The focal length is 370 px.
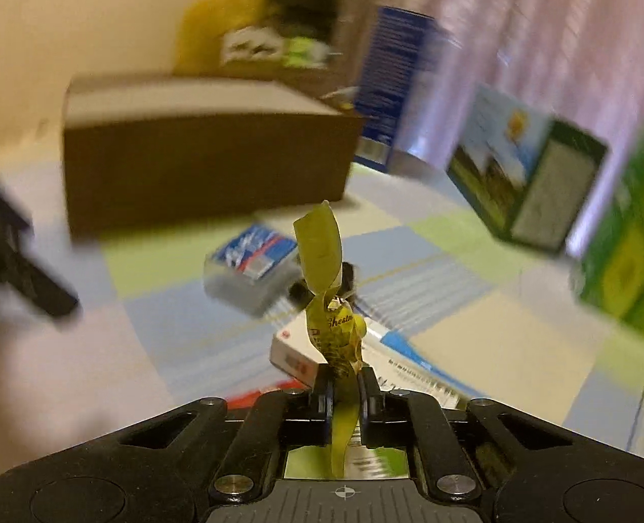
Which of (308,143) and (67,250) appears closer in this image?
(67,250)

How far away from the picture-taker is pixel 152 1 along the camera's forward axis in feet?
4.21

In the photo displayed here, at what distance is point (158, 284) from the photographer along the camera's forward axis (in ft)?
0.96

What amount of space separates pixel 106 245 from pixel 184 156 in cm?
11.3

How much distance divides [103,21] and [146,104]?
1.30 meters

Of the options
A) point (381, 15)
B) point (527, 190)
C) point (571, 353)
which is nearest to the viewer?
point (571, 353)

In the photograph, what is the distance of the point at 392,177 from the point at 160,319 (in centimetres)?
47.3

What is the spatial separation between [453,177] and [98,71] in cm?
158.6

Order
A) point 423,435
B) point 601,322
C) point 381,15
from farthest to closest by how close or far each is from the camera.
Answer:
point 381,15 → point 601,322 → point 423,435

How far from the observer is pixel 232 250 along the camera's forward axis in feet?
0.98

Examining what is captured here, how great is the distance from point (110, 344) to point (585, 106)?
1.55m

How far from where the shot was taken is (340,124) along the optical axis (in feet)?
1.39

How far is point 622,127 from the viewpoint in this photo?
3.224 ft

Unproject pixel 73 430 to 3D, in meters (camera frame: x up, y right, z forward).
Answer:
(-0.094, -0.146, 0.168)

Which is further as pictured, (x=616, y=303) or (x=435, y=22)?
(x=435, y=22)

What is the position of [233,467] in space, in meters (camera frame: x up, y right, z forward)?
(-0.037, -0.016, 0.060)

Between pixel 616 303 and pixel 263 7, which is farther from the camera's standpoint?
pixel 263 7

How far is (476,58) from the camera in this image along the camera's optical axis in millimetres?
1334

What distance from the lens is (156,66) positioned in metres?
1.50

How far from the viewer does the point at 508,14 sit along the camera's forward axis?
3.803 ft

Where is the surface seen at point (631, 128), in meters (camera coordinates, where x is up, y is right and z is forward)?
(0.500, 1.089, 0.955)

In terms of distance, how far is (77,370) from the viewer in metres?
0.20

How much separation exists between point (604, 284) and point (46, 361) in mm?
590
